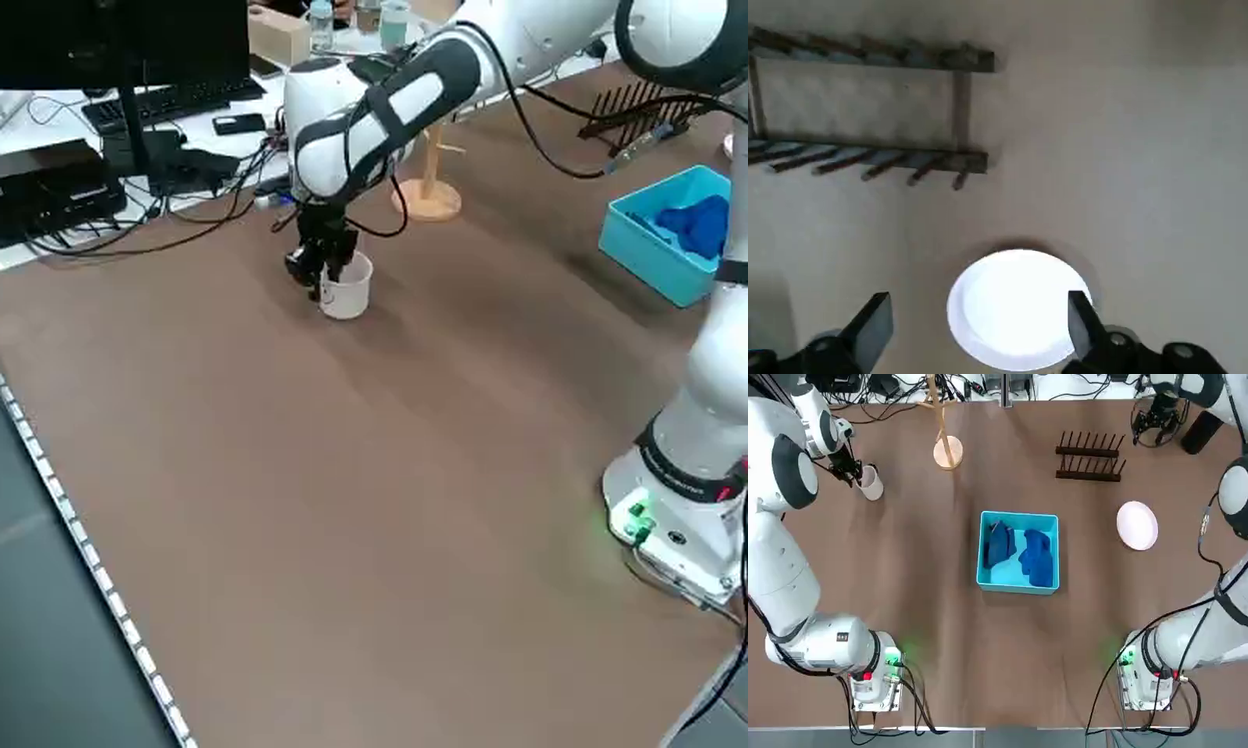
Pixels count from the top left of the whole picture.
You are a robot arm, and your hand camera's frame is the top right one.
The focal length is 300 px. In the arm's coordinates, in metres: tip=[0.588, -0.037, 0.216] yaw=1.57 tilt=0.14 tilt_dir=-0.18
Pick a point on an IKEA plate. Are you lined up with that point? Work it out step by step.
IKEA plate: pixel (1014, 307)
Where the gripper would land: (996, 189)
Offset right in the image ≈ 0.021 m
Offset up in the image ≈ -0.165 m
Image right, in the arm's axes = (cos(yaw), sin(yaw)) = (cos(1.57), sin(1.57)) = (0.001, 1.000)
Image up, in the arm's axes = (-sin(yaw), cos(yaw)) = (-1.000, 0.001)
Move = offset right × image right + offset up × image up = 0.021 × (0.001, 1.000) + (-0.165) × (-1.000, 0.001) = (0.165, 0.021) m
Goal = tip + move = (0.588, -0.037) + (0.165, 0.021) = (0.753, -0.016) m
Distance to move = √(0.165² + 0.021²) = 0.166 m
Lined up (within 0.02 m)? 0.166 ≥ 0.02, so no
